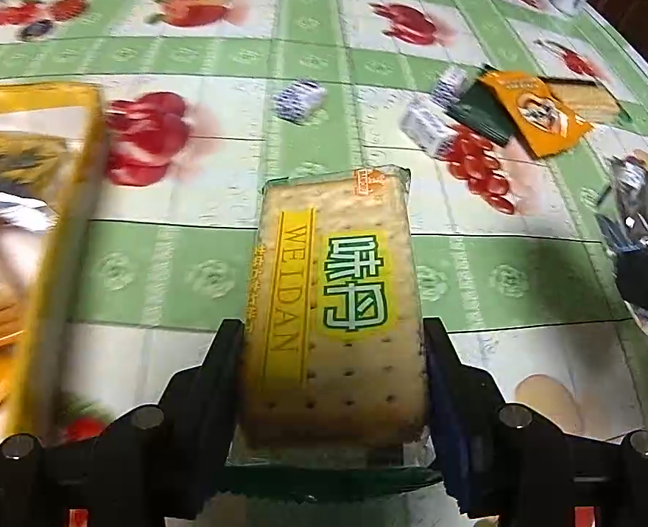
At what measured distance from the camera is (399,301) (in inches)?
4.52

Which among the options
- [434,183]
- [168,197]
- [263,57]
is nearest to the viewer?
[168,197]

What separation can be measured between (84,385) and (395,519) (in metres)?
0.14

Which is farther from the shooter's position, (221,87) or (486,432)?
(221,87)

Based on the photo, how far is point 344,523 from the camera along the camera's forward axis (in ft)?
0.51

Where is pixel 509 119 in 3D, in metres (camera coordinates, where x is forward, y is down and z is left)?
(0.309, -0.105, -0.140)

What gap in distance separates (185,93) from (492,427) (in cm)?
28.2

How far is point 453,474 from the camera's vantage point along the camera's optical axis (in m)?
0.08

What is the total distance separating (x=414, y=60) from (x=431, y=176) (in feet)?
0.47

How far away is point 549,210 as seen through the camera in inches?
10.63

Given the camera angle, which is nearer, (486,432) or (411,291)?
(486,432)

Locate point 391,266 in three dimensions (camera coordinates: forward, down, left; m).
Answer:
(0.121, 0.001, -0.018)

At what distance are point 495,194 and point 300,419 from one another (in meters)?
0.22

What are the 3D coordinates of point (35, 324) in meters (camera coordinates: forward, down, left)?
(0.136, 0.024, 0.101)

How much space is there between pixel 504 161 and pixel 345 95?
12.1 cm

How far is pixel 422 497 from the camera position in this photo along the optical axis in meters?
0.17

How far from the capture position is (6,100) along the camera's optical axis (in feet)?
0.68

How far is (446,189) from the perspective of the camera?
26.5cm

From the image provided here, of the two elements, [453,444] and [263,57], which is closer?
[453,444]

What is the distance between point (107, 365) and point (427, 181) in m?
0.20

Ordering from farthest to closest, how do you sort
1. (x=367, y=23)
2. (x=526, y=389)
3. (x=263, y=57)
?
(x=367, y=23) → (x=263, y=57) → (x=526, y=389)

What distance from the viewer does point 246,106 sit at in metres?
0.28

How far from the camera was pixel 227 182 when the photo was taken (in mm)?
244
